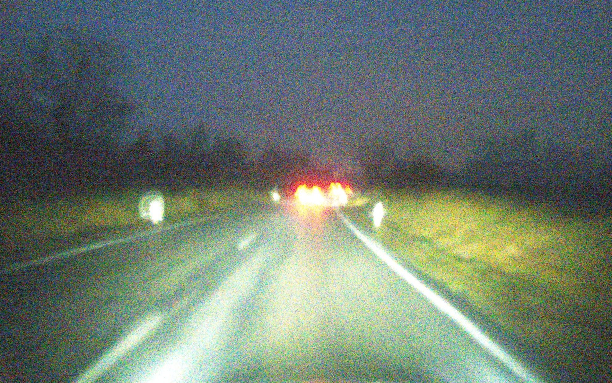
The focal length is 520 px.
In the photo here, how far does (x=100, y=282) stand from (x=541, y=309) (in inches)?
263

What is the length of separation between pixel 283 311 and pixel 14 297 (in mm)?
3901

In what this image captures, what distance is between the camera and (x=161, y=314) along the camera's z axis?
6.19 m

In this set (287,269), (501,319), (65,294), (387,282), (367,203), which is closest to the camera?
(501,319)

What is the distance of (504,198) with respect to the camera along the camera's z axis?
20534mm

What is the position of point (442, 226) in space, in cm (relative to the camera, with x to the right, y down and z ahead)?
(561, 138, 2125)

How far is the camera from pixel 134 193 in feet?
104

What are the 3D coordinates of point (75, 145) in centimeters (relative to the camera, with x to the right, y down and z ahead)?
(-1454, -277, 3289)

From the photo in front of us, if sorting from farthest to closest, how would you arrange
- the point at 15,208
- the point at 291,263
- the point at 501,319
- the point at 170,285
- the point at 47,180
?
the point at 47,180
the point at 15,208
the point at 291,263
the point at 170,285
the point at 501,319

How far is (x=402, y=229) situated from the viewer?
21454 millimetres

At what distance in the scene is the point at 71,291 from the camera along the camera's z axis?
7.63 metres

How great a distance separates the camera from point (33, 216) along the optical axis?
18.5 m

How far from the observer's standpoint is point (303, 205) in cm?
4466

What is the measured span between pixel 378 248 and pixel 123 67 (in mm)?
25647

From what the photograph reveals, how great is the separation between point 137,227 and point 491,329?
16307 mm

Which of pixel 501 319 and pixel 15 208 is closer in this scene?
pixel 501 319

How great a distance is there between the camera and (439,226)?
21.4 metres

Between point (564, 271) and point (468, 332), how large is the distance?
4746mm

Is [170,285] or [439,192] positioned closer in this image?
[170,285]

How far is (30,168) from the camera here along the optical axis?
24.3 m

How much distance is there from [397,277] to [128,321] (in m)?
5.02

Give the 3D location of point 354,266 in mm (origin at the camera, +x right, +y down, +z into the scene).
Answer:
(980, 1448, 10501)

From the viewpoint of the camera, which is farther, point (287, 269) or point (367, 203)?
point (367, 203)
